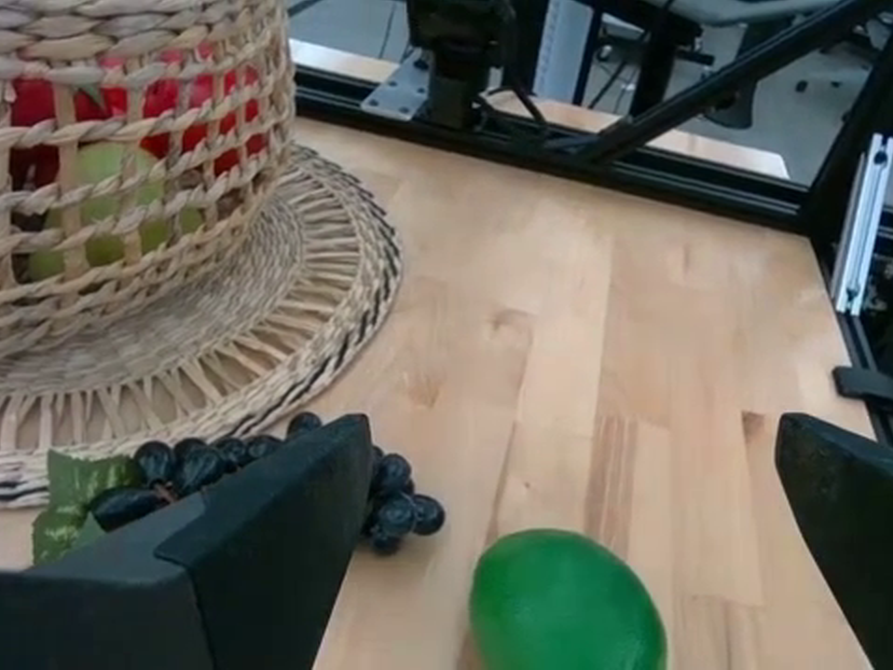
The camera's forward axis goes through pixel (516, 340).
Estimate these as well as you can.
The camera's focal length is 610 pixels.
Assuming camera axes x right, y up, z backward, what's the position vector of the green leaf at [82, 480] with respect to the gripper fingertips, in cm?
(-17.9, -3.6, -12.4)
